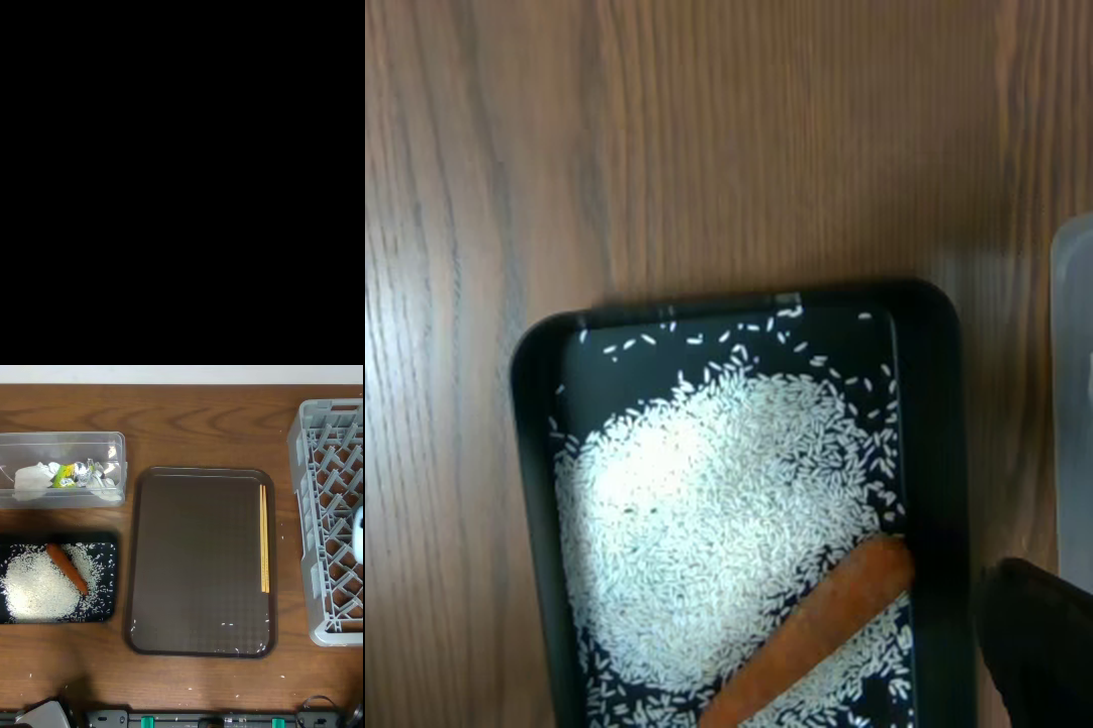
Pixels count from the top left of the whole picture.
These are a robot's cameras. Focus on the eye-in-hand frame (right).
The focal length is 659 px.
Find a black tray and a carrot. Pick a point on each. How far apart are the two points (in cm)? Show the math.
Black tray: pixel (531, 507), depth ≈ 29.8 cm
Carrot: pixel (818, 623), depth ≈ 30.2 cm
Gap in the image plane ≈ 14.3 cm
Depth gap = 30.2 - 29.8 = 0.4 cm
Distance = √(gap in the image plane² + depth gap²) = √(14.3² + 0.4²) = 14.3 cm
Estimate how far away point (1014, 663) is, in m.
0.085
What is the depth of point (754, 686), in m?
0.307
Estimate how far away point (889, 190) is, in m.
0.307
